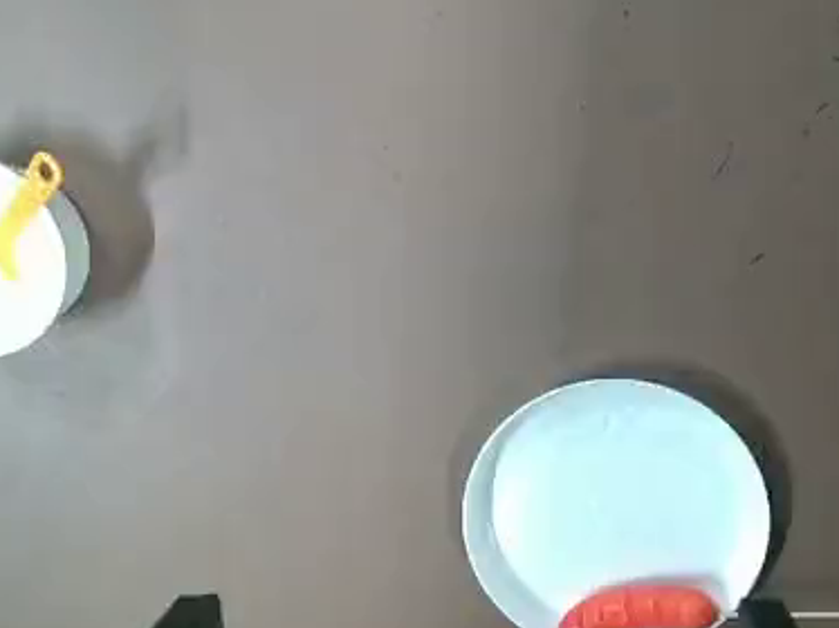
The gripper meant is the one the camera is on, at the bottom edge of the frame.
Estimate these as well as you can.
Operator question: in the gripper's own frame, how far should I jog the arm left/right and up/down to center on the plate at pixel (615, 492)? right 0.057m, then down 0.105m
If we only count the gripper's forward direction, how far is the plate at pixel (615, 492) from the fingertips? 0.366m
